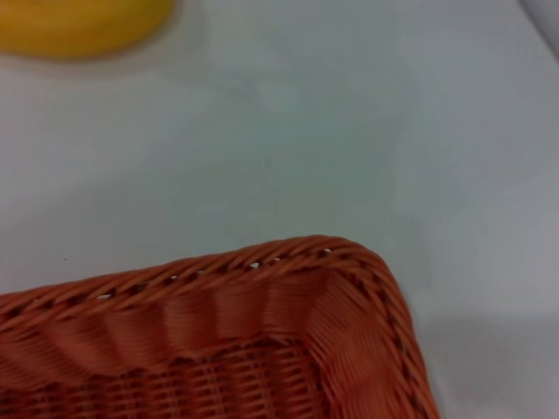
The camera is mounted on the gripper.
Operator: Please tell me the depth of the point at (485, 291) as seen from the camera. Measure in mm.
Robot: 359 mm from the camera.
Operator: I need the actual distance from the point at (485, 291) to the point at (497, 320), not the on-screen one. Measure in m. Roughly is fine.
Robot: My estimate is 0.02 m.
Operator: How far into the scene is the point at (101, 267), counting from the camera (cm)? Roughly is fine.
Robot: Approximately 34 cm.
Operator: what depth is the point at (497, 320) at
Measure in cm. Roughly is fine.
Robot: It's 35 cm away.
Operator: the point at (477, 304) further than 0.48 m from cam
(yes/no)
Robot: No
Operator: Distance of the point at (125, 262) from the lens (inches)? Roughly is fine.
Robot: The camera is 14 in from the point at (125, 262).
